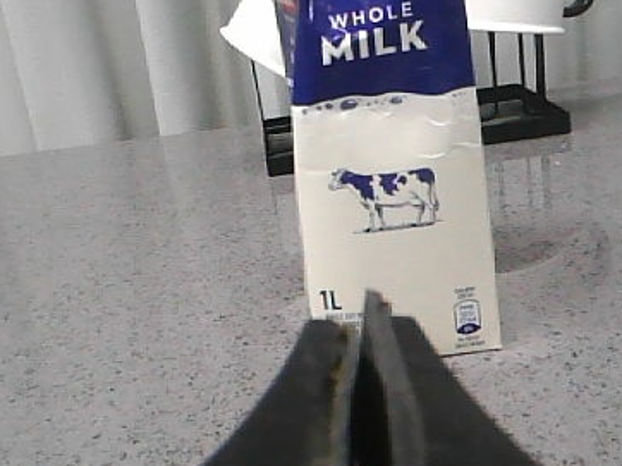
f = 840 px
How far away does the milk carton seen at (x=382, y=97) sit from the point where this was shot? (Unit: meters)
0.297 m
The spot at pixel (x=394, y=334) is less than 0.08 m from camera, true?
no
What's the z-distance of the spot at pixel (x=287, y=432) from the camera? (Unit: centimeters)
8.5 cm
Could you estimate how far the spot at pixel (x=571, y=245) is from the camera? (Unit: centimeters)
42.9 cm
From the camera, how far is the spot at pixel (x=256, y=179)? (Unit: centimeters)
61.7 cm
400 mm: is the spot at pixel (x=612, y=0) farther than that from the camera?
yes
